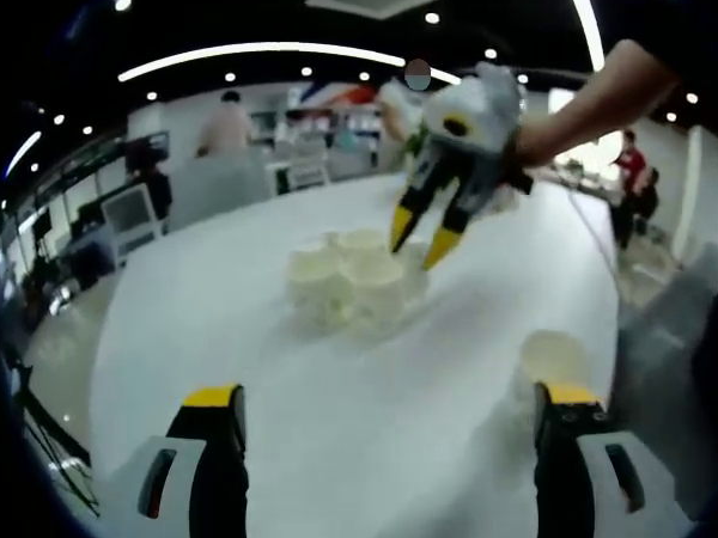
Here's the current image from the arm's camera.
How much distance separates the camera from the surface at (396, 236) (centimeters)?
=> 26 centimeters
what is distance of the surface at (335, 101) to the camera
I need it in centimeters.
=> 467 centimeters
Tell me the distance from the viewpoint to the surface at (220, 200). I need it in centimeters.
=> 96 centimeters
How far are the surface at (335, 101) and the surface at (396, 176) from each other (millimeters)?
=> 4629 millimeters
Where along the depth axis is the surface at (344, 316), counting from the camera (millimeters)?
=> 321 millimeters
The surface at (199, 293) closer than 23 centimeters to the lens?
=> nope
